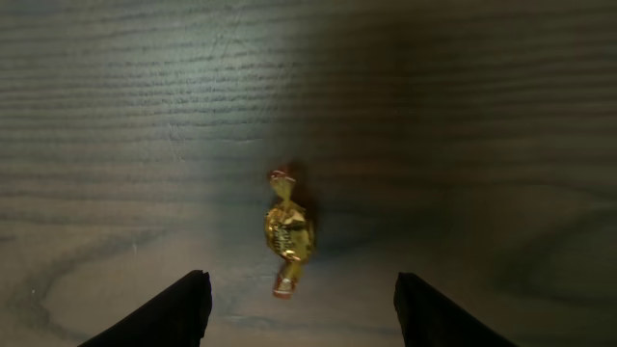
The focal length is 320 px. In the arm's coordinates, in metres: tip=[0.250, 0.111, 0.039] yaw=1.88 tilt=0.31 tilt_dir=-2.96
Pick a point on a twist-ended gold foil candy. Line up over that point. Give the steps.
Twist-ended gold foil candy: at (290, 232)
Where the gripper would land: (313, 215)
Gap right in the image ≈ -0.010 m
Gap up in the image ≈ -0.004 m
Image right, in the arm's axes = (cos(yaw), sin(yaw)) = (cos(1.88), sin(1.88)) = (-0.304, 0.953)
Image up, in the arm's axes = (-sin(yaw), cos(yaw)) = (-0.953, -0.304)
Move = gap right * image right + gap up * image up = -0.010 * (-0.304, 0.953) + (-0.004) * (-0.953, -0.304) = (0.007, -0.008) m
Goal = tip + move = (0.250, 0.111) + (0.007, -0.008) = (0.257, 0.103) m
Length of the move = sqrt(0.007^2 + (-0.008)^2) = 0.011 m
Lined up to begin with (within 0.02 m)? 0.011 < 0.02, so yes
